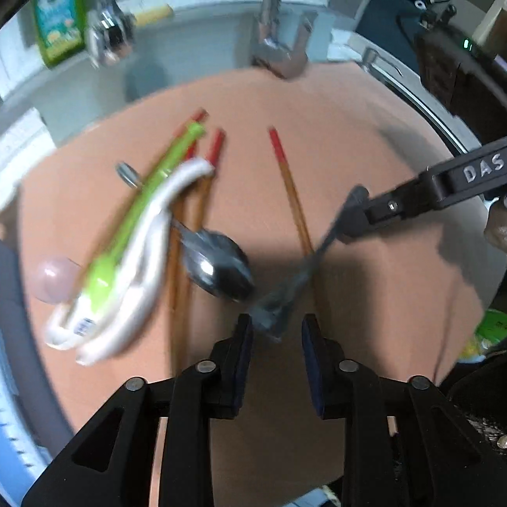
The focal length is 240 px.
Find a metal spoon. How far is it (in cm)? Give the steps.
Location: (215, 263)
Edges: (203, 289), (219, 233)
Apparent size = sqrt((219 - 203)**2 + (289 - 233)**2) = 58 px
Actual size ~ 3.7 cm
Depth = focal length * actual size / apparent size = 240 * 3.7 / 58 = 15.3 cm
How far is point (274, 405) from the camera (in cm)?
13.5
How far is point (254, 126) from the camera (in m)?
0.204
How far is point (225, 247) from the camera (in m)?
0.148
